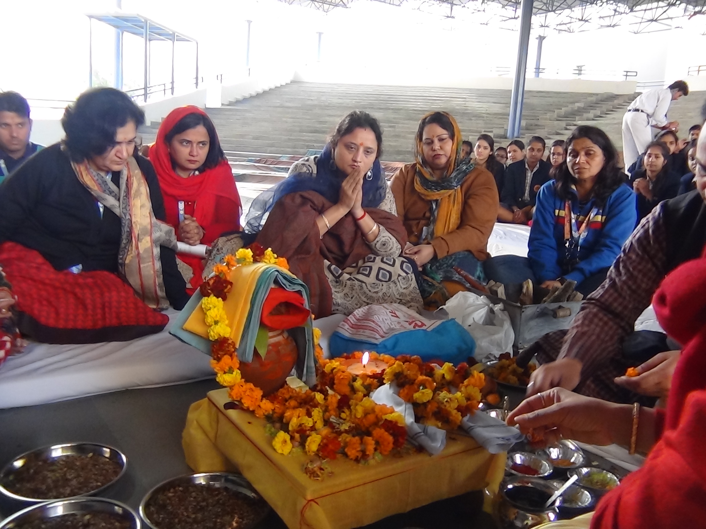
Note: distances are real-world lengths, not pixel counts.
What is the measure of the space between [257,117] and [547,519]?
13417 mm

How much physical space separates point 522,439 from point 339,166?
1636mm

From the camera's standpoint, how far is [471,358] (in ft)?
7.77

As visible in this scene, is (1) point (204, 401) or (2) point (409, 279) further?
(2) point (409, 279)

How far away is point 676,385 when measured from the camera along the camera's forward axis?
2.11 ft

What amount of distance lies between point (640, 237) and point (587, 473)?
0.61 m

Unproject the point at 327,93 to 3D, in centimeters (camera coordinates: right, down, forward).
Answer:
(-67, -447, 1661)

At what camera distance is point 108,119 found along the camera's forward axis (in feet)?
8.24

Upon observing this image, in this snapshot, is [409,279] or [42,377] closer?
[42,377]

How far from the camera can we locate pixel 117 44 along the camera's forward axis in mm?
12000

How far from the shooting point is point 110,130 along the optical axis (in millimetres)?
2516

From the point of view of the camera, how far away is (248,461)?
155 cm

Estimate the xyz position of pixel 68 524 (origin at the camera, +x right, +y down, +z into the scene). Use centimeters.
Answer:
(-64, 58, 143)

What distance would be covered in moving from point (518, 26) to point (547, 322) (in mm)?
10574

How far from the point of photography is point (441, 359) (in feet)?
8.20

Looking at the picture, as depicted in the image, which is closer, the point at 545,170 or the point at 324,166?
the point at 324,166

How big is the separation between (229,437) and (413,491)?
0.49 metres

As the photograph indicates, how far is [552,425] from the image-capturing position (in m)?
1.13

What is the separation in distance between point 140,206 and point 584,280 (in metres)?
2.06

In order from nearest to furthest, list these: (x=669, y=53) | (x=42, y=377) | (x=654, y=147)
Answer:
(x=42, y=377) → (x=654, y=147) → (x=669, y=53)

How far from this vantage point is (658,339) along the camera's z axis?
204 cm

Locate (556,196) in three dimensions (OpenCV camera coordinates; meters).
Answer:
(1.04, -0.34, 3.23)

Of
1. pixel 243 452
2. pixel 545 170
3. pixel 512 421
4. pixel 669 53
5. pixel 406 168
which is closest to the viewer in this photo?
pixel 512 421
